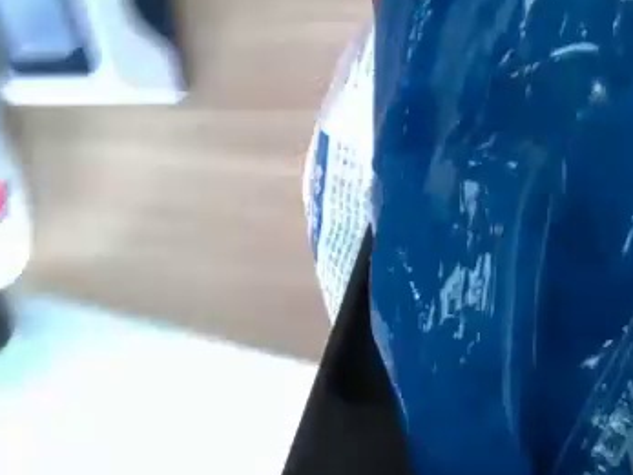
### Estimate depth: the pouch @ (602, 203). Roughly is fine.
57 mm

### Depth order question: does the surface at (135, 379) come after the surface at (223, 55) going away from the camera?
Yep

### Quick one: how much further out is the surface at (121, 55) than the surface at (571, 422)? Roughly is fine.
280 mm

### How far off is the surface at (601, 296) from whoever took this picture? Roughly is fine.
58 mm

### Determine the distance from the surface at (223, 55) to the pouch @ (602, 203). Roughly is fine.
320 mm

